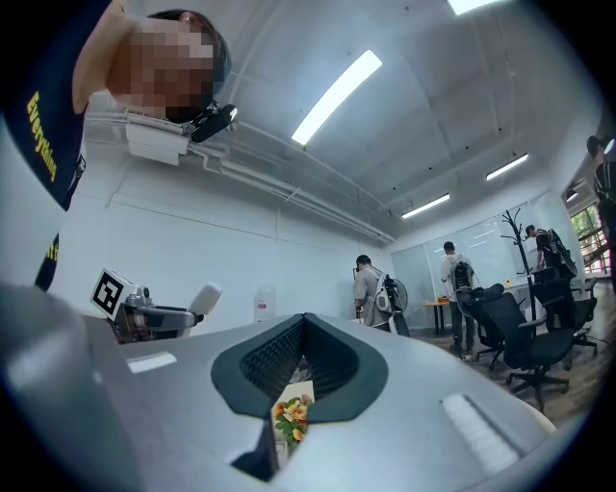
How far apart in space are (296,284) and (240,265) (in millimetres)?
953

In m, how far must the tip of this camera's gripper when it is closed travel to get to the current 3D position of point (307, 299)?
2.435

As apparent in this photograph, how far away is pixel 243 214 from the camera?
2.178m

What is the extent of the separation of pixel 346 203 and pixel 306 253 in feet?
6.184

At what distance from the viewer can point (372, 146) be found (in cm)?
238.6

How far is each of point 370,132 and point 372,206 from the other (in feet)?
7.287

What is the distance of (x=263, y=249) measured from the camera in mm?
2206

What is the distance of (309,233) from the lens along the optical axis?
2872 millimetres

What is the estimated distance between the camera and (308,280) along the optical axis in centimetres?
251.0

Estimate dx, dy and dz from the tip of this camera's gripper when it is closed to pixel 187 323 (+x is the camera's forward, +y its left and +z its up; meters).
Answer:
(0.058, 0.173, -0.067)

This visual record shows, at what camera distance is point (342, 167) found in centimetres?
288.6

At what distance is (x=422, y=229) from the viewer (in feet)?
12.036

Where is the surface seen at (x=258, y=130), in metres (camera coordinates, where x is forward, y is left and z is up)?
(1.422, 0.578, 1.346)

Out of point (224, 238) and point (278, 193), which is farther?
point (278, 193)

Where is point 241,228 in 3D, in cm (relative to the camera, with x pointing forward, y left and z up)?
(209.6, 100.5, 23.3)

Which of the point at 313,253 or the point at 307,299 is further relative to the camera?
the point at 313,253

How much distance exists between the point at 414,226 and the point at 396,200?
3.881 ft

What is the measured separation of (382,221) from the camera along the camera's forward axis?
459.4 cm

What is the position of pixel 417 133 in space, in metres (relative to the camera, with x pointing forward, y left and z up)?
(1.923, -2.042, 2.056)

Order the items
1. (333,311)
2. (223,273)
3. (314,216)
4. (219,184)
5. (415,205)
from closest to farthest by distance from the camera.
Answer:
1. (223,273)
2. (219,184)
3. (333,311)
4. (314,216)
5. (415,205)

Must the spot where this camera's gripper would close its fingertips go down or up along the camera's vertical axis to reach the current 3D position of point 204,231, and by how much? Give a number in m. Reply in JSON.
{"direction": "up", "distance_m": 0.224}

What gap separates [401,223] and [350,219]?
2410 mm

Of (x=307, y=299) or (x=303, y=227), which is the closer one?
(x=307, y=299)

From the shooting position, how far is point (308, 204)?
8.132 feet

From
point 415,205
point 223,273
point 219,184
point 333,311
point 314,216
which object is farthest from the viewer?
point 415,205

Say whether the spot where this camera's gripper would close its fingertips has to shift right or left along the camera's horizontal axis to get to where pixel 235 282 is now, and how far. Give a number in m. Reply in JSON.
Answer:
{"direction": "left", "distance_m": 0.962}

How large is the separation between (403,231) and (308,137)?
4174 mm
